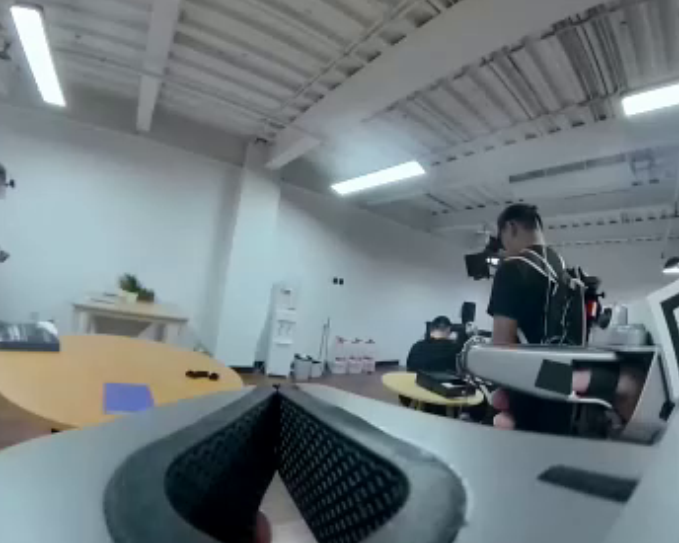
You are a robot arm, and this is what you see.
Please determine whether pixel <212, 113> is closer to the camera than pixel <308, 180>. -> Yep.
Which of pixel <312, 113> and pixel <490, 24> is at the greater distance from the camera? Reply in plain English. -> It would be pixel <312, 113>.
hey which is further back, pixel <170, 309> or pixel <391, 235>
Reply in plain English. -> Probably pixel <391, 235>.
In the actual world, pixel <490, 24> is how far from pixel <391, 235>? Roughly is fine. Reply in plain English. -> Best guess: 14 feet.
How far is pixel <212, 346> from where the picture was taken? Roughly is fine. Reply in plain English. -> The camera is 11 feet from pixel <212, 346>.
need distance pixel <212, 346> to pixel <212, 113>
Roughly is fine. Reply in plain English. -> Just about 9 feet.
